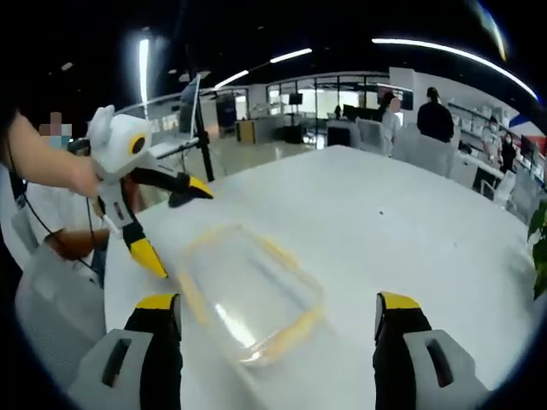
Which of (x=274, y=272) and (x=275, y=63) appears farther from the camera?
(x=275, y=63)

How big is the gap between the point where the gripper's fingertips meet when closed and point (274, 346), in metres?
0.108

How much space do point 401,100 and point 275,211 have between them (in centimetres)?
312.0

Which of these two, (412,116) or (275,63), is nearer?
(412,116)

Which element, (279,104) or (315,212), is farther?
(279,104)

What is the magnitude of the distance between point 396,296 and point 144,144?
276 mm

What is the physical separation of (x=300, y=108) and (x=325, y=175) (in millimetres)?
5236

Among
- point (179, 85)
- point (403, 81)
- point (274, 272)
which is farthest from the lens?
point (179, 85)

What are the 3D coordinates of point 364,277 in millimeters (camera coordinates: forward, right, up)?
(239, 134, -101)

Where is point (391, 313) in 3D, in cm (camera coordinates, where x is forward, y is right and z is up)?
(7.1, 6.2, -5.6)

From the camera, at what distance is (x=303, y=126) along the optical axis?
4.506 m

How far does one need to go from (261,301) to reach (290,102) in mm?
4990

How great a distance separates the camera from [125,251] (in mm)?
304

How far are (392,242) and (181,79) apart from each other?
225.00 inches

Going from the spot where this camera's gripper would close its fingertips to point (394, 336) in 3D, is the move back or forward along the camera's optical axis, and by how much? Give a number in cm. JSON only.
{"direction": "back", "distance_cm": 7.3}

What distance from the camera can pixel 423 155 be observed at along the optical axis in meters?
0.880

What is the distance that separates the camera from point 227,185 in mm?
570

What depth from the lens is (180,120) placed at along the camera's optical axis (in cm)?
66.8

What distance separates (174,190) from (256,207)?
224 millimetres

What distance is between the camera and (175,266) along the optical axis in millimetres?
277

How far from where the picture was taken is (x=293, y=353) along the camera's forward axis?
0.513ft

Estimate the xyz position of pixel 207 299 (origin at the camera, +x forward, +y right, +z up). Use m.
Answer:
(0.223, -0.099, -0.127)

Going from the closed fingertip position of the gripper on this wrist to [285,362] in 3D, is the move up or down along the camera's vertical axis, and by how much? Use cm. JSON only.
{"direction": "down", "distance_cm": 11.1}

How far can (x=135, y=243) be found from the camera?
0.147m

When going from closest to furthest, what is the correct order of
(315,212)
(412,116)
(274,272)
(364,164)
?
(274,272) < (315,212) < (364,164) < (412,116)

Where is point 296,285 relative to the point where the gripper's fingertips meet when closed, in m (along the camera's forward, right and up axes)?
(0.113, 0.017, -0.051)

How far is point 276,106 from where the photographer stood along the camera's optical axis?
15.544 ft
